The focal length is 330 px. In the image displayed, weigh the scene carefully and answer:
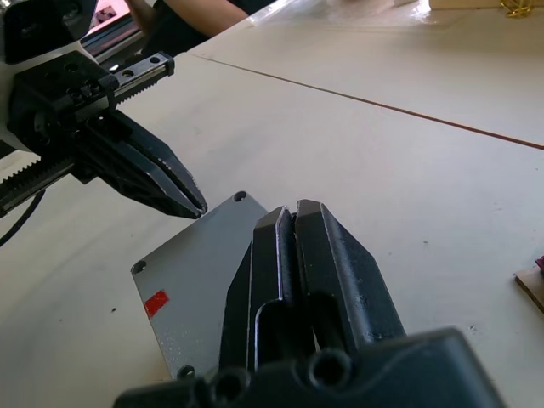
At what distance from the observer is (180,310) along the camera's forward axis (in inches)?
4.81

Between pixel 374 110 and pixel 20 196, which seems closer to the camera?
pixel 20 196

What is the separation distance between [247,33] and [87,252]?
0.444 metres

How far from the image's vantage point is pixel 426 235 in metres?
0.184

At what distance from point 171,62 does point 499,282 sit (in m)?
0.201

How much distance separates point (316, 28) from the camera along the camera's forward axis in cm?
49.6

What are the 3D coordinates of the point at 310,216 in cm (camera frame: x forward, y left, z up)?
(8.2, -1.0, -0.4)

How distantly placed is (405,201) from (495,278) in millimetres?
64

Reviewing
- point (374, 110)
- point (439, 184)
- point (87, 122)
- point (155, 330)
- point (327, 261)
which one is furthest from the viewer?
point (374, 110)

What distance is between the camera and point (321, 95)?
0.330 meters

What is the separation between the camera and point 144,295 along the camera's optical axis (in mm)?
131

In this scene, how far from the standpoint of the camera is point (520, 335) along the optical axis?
0.139 metres

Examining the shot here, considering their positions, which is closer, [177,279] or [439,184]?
[177,279]

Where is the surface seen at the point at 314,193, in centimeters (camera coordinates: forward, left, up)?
(22.4, -2.9, 0.6)

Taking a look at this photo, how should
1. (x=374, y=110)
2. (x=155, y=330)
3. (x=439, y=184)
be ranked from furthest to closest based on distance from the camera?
(x=374, y=110) > (x=439, y=184) > (x=155, y=330)

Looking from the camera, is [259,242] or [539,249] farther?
[539,249]

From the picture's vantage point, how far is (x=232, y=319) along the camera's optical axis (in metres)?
0.065

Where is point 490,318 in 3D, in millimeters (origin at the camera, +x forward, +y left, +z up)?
(146, -98, -52)

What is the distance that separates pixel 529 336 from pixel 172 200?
16.4cm

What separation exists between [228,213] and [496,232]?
14.3 centimetres

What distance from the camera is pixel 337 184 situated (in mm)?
226

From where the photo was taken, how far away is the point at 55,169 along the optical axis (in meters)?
0.154

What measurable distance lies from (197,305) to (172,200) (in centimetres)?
5.1
